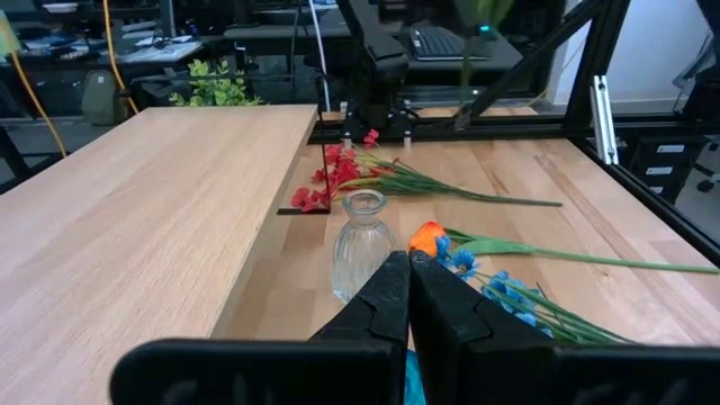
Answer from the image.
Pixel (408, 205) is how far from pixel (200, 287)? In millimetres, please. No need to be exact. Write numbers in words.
three hundred fifty millimetres
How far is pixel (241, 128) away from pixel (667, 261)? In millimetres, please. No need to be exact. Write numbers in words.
four hundred seventy millimetres
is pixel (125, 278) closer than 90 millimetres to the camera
nope
